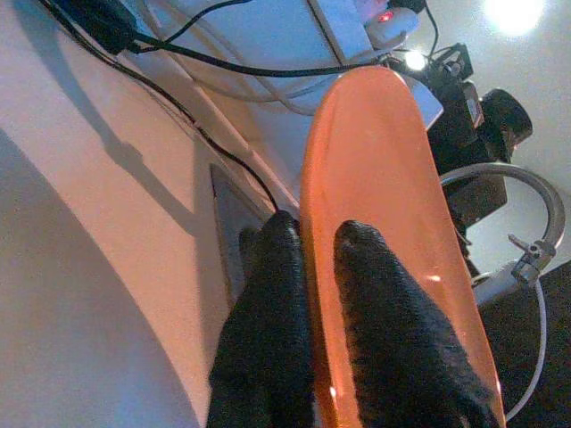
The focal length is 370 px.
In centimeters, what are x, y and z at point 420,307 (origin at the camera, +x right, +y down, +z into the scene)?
(2.4, 1.7, 6.6)

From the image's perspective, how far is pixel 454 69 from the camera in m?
0.73

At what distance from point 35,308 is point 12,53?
149 millimetres

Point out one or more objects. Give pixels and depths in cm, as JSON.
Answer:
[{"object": "plate", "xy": [374, 168], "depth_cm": 18.9}]

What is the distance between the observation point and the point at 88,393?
123mm

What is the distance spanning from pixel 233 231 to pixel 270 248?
0.845ft

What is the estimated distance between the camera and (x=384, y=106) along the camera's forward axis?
0.612 feet

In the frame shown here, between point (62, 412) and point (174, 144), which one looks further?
point (174, 144)

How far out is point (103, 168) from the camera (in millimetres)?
208

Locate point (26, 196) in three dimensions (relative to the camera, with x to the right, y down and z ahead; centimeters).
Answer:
(-10.7, -0.8, 14.6)

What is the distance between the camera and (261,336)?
62 mm

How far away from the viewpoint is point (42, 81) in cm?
20.1

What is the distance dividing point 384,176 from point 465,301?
0.11 metres

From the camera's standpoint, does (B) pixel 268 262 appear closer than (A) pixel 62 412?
Yes

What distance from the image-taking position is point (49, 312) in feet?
0.42

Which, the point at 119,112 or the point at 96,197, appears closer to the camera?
the point at 96,197

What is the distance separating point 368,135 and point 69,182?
14.9 centimetres

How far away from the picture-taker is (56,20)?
258 mm
